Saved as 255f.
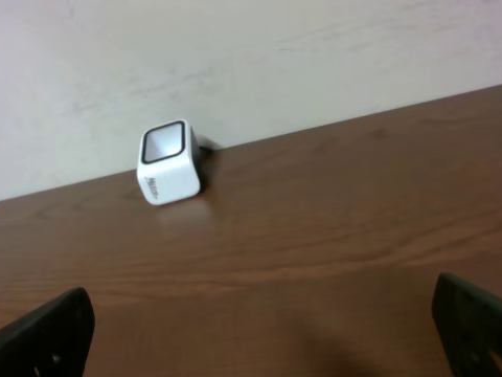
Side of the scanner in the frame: left.
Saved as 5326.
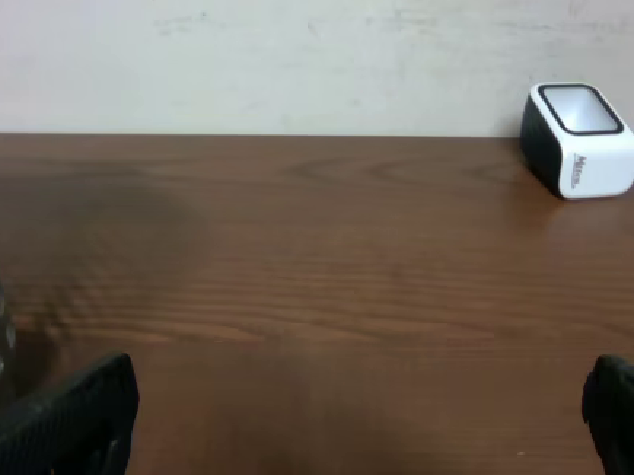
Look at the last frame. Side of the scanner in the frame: right.
